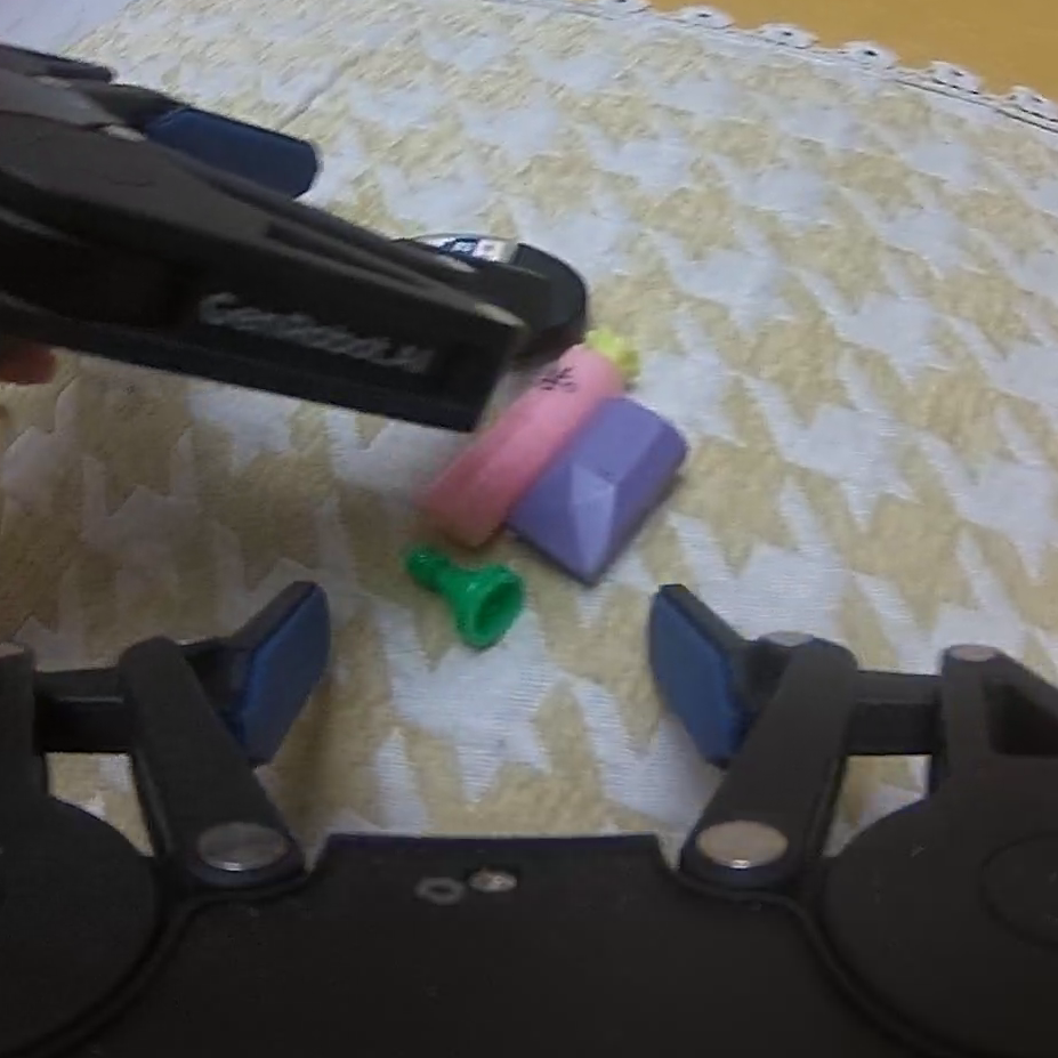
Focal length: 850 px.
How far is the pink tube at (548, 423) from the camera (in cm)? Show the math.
Physical size: about 5.4 cm
Endpoints: (438, 533), (610, 362)
Apparent size = sqrt((610 - 438)^2 + (533 - 362)^2) = 243 px
Depth = focal length * physical size / apparent size = 850 * 5.4 / 243 = 18.9 cm
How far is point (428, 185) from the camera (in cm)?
25.9
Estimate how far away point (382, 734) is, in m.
0.16
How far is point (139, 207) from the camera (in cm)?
9.4
